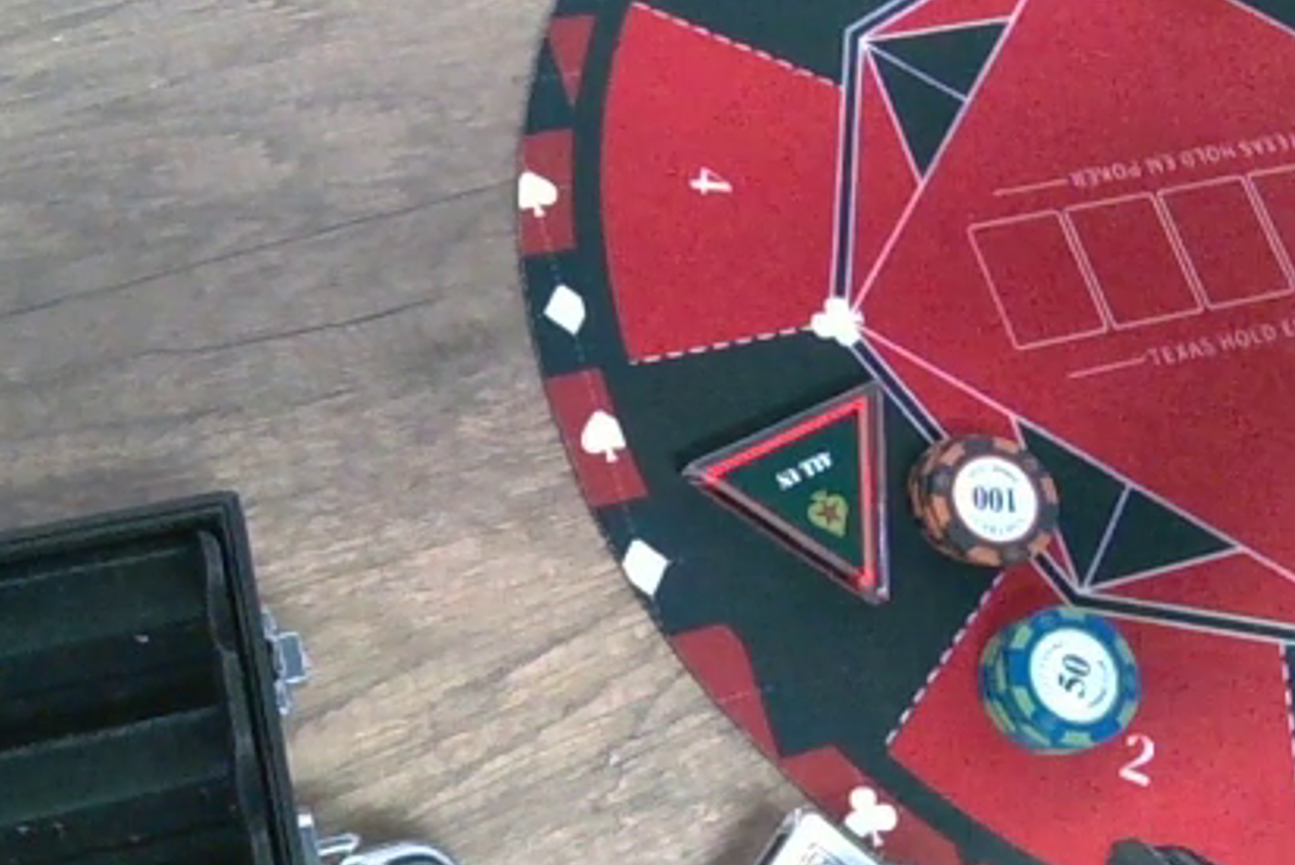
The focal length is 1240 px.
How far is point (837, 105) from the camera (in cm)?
42.0
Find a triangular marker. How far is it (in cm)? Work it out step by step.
Location: (803, 479)
Opposite edges: (719, 498), (885, 493)
Apparent span = sqrt((885 - 719)^2 + (498 - 493)^2) = 166 px
Physical span: about 5.2 cm
Depth = focal length * physical span / apparent span = 1240 * 5.2 / 166 = 38.8 cm
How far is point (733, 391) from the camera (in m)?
0.38
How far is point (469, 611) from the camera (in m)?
0.35
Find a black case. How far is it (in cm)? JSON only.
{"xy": [36, 709], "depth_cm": 32.5}
